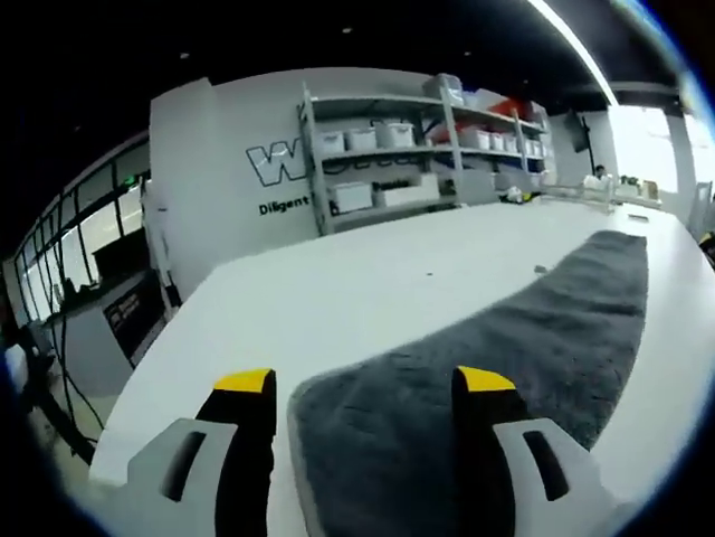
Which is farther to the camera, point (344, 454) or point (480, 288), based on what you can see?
point (480, 288)

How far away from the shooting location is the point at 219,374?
0.205 m

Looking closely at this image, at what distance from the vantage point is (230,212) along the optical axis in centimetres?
211.0

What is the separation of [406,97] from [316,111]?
0.909m

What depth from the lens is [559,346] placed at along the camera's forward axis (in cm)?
13.9

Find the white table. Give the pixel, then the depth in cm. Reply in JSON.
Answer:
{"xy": [336, 280], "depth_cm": 42.9}

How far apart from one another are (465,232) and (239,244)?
7.354 feet

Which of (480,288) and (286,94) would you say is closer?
(480,288)

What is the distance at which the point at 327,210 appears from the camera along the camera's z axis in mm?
1922

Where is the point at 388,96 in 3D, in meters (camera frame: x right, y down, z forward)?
(0.249, -1.661, 1.874)

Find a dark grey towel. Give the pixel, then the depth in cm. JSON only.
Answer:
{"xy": [480, 348], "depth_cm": 17.2}

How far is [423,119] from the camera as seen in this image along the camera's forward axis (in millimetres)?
2665

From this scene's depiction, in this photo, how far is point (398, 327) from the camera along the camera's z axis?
253 mm

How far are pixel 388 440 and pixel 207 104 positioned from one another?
295.2 centimetres

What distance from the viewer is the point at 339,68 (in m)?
2.161

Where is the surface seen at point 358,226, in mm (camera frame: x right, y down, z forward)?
(-51, -453, 2609)

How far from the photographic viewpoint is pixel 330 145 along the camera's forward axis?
6.383ft

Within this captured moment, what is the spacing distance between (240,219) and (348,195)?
1130 millimetres

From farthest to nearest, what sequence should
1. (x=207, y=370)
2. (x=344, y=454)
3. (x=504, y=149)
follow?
1. (x=504, y=149)
2. (x=207, y=370)
3. (x=344, y=454)
